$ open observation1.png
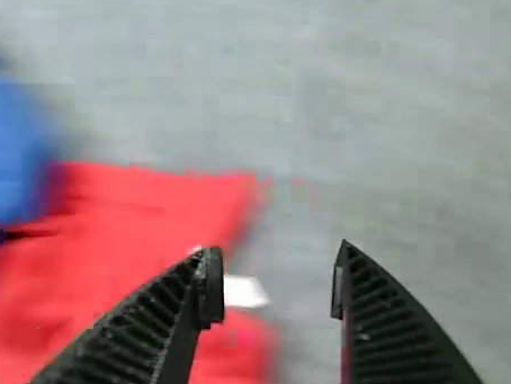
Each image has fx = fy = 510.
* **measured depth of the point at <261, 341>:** 234 millimetres
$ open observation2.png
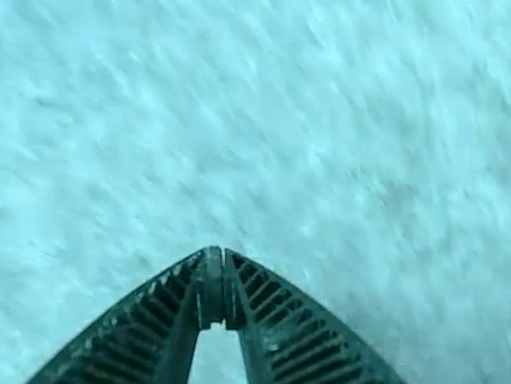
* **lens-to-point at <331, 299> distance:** 196 millimetres
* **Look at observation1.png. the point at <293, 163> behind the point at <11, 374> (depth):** 36 millimetres
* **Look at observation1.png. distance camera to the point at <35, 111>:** 245 millimetres
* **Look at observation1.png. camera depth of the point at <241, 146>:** 253 millimetres
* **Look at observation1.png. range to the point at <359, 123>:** 254 millimetres
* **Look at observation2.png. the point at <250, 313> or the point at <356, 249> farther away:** the point at <356, 249>
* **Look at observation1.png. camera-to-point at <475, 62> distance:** 256 millimetres
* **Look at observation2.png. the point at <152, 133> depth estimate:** 213 millimetres
